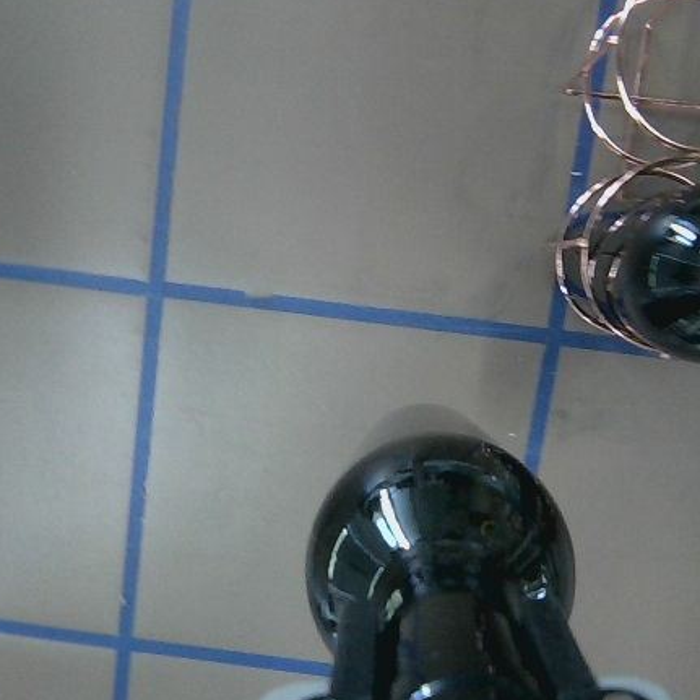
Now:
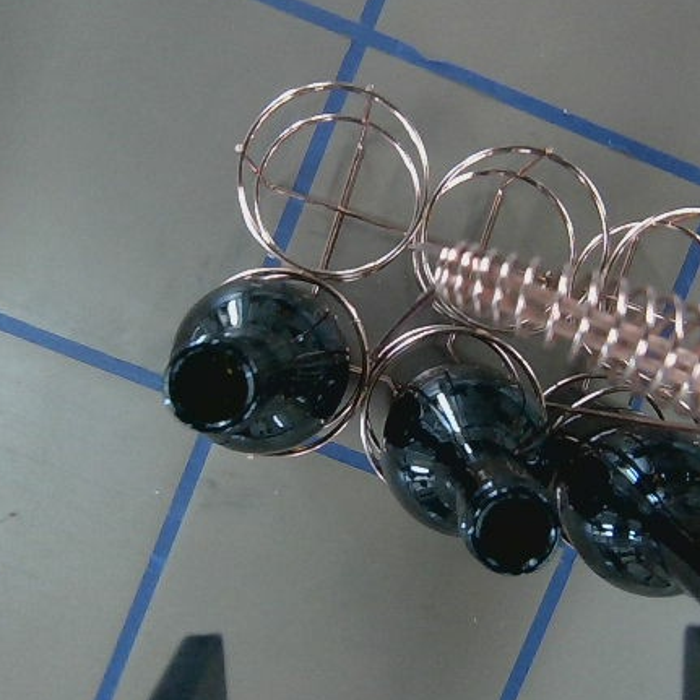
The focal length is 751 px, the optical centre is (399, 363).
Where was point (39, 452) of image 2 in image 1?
[393, 423]
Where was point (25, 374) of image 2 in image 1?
[363, 353]
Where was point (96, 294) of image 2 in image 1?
[412, 259]
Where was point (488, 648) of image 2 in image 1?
out of view
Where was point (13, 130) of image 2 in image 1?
[296, 120]
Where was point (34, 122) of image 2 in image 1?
[314, 106]
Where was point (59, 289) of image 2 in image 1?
[376, 264]
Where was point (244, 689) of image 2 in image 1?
[636, 600]
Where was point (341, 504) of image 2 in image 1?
[696, 402]
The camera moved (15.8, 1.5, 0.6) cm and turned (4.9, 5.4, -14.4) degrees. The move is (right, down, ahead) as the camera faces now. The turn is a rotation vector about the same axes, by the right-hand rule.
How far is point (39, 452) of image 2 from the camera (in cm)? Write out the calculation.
In image 1: (393, 423)
Lens distortion: small
Without the rotation = (393, 423) rotated by (-4.9, -5.4, 14.4) degrees = (299, 476)
Shift in x = 299 - 39 = 260 px
Pixels from centre = 299 - 399 = -100 px
Depth = (focal length × move right - pixels from centre × move ahead) / shift = (751 × 15.8 - (-100) × 0.6) / 260 = (11865.8 - (-60)) / 260 = 11925.8 / 260 = 45.9 cm
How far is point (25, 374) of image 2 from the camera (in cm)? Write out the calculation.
In image 1: (363, 353)
Lens distortion: small
Without the rotation = (363, 353) rotated by (-4.9, -5.4, 14.4) degrees = (288, 399)
Shift in x = 288 - 25 = 263 px
Pixels from centre = 288 - 399 = -111 px
Depth = (focal length × move right - pixels from centre × move ahead) / shift = (751 × 15.8 - (-111) × 0.6) / 263 = (11865.8 - (-66.6)) / 263 = 11932.4 / 263 = 45.4 cm
